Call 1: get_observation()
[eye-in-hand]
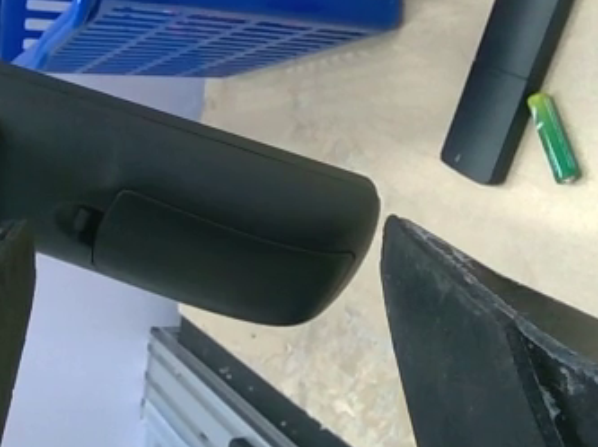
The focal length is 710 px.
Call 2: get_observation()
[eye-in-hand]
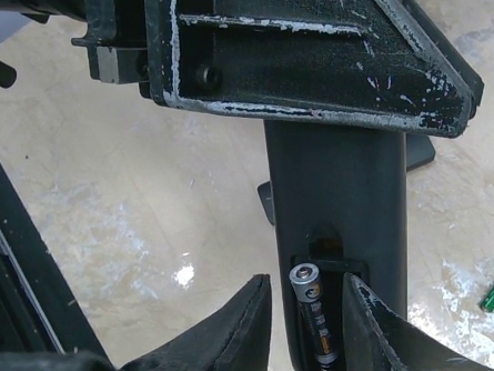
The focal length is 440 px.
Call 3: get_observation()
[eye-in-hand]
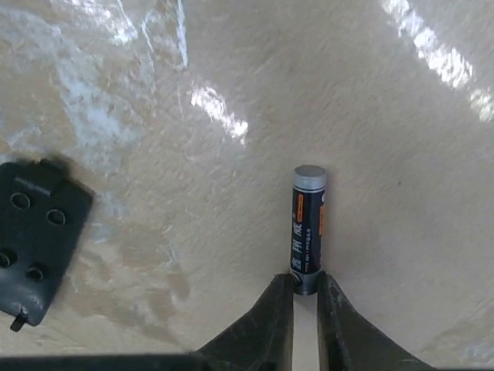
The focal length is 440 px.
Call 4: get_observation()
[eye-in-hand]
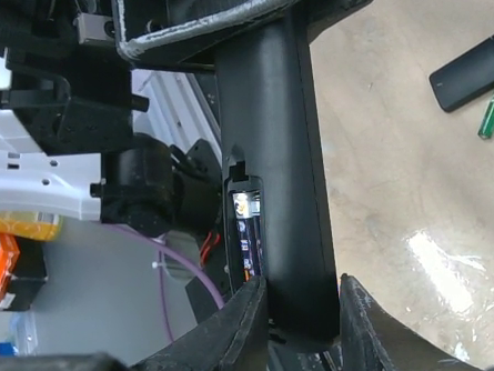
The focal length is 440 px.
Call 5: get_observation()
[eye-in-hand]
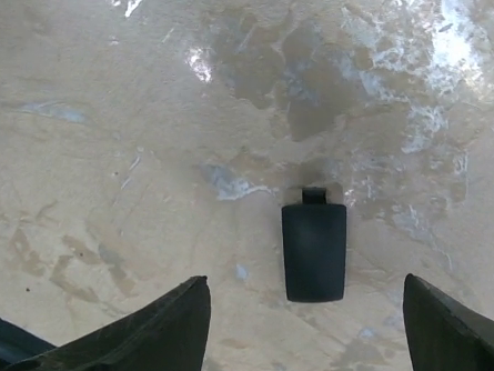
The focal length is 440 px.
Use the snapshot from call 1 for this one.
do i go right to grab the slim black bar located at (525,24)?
yes
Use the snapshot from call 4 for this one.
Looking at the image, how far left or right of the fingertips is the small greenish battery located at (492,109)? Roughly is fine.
Just about 14 cm right.
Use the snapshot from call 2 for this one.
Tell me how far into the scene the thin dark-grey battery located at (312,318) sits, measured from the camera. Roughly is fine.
About 15 cm from the camera.
